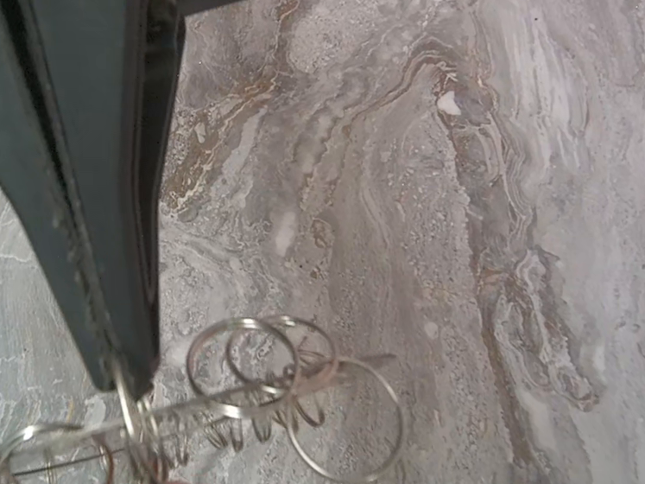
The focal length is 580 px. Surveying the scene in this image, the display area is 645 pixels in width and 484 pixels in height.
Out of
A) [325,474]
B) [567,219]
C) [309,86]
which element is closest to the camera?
[325,474]

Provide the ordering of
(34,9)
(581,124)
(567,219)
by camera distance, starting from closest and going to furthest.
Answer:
(34,9)
(567,219)
(581,124)

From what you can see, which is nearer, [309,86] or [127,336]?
[127,336]

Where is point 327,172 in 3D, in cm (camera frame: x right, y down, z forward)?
(0.0, -5.0, 46.1)

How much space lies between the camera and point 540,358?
0.467 m

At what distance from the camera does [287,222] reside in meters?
0.436

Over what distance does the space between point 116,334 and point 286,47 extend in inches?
16.78

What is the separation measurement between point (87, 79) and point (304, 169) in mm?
374

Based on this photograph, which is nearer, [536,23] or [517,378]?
[517,378]

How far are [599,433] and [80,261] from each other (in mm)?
439

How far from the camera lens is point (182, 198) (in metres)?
0.414

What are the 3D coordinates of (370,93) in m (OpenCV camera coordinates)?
(0.033, -0.113, 0.498)

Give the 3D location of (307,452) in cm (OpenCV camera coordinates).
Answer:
(-1.4, 12.2, 39.1)

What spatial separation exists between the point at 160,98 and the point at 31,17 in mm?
45

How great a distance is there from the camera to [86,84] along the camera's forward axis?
0.083 metres

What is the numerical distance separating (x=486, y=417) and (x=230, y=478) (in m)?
0.173

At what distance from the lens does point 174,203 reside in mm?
411

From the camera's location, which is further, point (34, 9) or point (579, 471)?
point (579, 471)

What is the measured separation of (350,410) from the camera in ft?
1.342

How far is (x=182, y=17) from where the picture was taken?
132 millimetres

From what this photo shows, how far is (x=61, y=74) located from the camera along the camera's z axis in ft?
0.269

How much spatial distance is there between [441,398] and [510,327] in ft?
0.239

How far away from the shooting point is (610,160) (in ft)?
1.797
